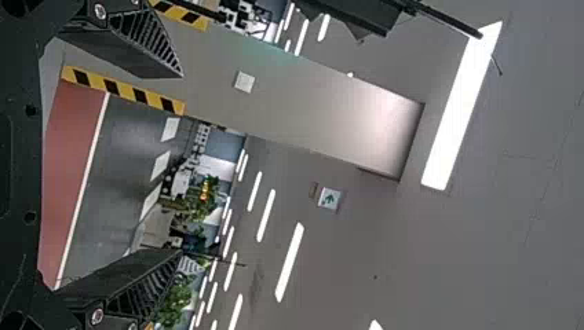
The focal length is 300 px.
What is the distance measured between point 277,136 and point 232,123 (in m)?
0.363

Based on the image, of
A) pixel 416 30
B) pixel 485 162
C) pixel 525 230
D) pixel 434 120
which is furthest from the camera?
pixel 416 30

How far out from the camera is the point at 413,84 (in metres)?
2.850

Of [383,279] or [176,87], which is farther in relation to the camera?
[383,279]

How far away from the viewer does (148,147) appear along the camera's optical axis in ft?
17.432

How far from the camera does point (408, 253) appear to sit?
231.1 cm

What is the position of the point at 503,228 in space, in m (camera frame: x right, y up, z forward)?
(1.184, -0.366, 1.656)

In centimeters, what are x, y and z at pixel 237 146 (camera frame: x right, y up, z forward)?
(-225.7, 72.3, 1230.0)

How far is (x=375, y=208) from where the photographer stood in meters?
2.901

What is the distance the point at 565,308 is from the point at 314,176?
11.771 feet

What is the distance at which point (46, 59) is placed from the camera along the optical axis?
1763mm

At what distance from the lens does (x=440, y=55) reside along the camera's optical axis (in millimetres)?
2600

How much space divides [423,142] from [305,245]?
249.3cm

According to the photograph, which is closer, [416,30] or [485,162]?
[485,162]

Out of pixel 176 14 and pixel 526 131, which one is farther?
pixel 176 14

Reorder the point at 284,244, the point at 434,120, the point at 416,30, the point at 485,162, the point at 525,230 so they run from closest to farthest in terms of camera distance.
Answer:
the point at 525,230 → the point at 485,162 → the point at 434,120 → the point at 416,30 → the point at 284,244

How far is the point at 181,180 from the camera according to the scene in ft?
29.241

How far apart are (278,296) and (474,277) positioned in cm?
360.0

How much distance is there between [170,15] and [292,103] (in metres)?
1.061

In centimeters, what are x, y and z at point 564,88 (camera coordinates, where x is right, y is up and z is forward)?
(142.6, 39.7, 155.0)

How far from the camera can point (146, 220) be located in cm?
740.1

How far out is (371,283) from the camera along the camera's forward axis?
2.644 metres

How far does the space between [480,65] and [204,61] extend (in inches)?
77.86
